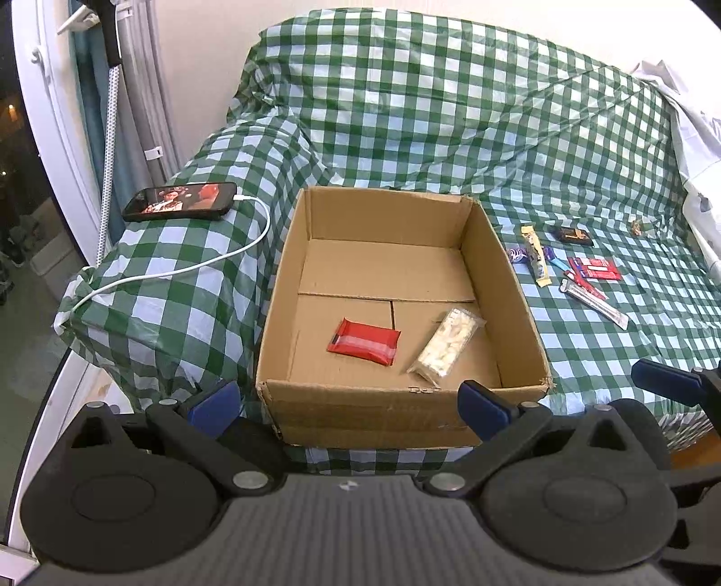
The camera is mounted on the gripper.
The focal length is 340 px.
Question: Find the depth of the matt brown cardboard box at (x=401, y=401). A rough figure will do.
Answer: 29 centimetres

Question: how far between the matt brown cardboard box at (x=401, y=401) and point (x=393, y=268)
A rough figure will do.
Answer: 29 centimetres

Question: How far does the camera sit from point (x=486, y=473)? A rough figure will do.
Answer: 6 centimetres

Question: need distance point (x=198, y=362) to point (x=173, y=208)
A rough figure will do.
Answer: 21 centimetres

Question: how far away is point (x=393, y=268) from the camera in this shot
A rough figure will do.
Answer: 54 centimetres

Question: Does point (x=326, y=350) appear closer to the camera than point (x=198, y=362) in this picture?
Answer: no

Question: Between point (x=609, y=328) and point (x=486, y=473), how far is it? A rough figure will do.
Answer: 61 centimetres

